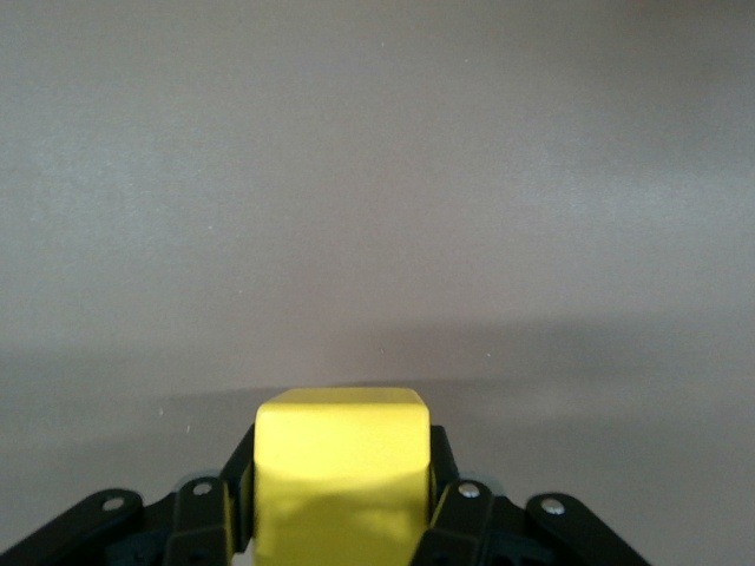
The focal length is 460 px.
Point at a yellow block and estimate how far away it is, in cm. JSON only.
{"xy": [342, 453], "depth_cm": 12.8}
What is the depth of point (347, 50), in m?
0.208
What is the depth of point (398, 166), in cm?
21.2
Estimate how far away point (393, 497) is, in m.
0.127
